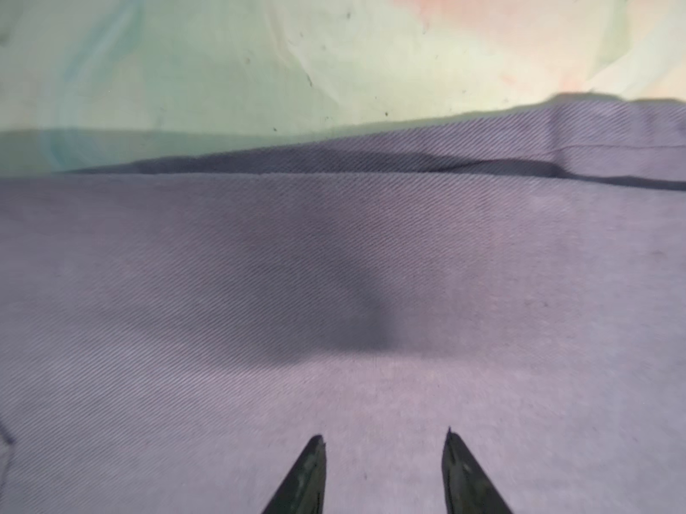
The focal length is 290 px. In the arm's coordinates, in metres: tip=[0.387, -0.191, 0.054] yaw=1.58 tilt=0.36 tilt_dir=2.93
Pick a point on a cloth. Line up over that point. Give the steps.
Cloth: at (372, 291)
Where the gripper would land: (380, 380)
Error right in the image ≈ -0.004 m
Error up in the image ≈ 0.037 m
Image right, in the arm's axes = (cos(yaw), sin(yaw)) = (cos(1.58), sin(1.58)) = (-0.009, 1.000)
Image up, in the arm's axes = (-sin(yaw), cos(yaw)) = (-1.000, -0.009)
Move = error right × image right + error up × image up = -0.004 × (-0.009, 1.000) + 0.037 × (-1.000, -0.009) = (-0.037, -0.004) m
Target = tip + move = (0.387, -0.191) + (-0.037, -0.004) = (0.350, -0.195) m
Distance to move = √((-0.037)² + (-0.004)²) = 0.037 m
Lined up already (within 0.02 m)? 0.037 ≥ 0.02, so no
